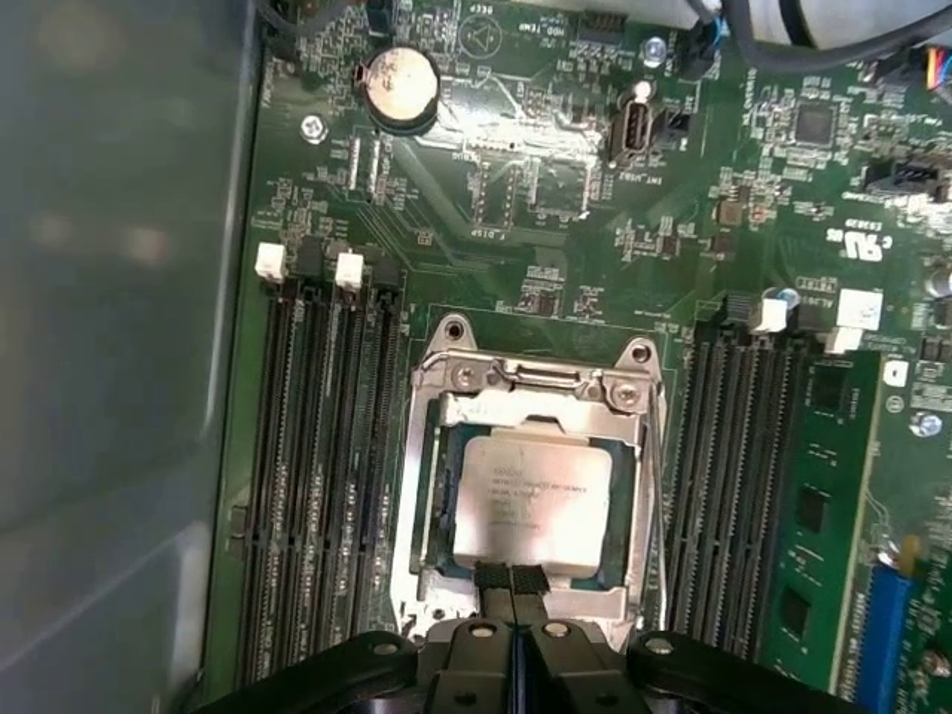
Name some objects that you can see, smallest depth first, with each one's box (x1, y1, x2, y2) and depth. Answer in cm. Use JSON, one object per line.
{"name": "coin cell battery", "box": [358, 46, 440, 135], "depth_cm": 16.4}
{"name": "black cable", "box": [723, 0, 952, 73], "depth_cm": 16.4}
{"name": "black RAM slot", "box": [351, 292, 400, 635], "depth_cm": 17.4}
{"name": "green motherboard", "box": [204, 0, 952, 711], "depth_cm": 17.4}
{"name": "black RAM slot", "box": [238, 295, 295, 684], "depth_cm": 17.4}
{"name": "black RAM slot", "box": [668, 326, 805, 657], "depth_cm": 17.8}
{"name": "blue connector", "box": [855, 564, 912, 714], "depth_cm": 17.8}

